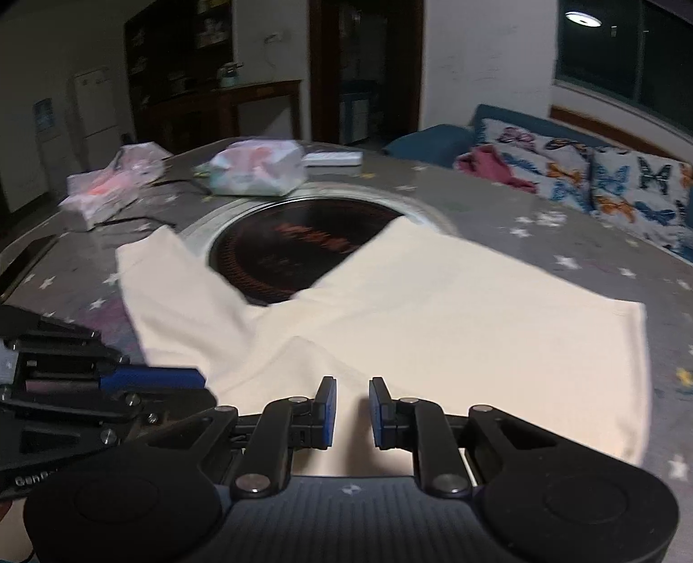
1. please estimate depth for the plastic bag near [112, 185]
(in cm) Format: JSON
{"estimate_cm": 42.0}
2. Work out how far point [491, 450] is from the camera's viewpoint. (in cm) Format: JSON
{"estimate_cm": 6.6}
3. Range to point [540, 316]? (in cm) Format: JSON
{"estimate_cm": 23.8}
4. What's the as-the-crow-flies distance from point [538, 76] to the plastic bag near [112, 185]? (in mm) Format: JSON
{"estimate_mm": 1985}
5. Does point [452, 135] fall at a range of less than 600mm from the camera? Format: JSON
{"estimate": false}
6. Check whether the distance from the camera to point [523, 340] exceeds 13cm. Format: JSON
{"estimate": true}
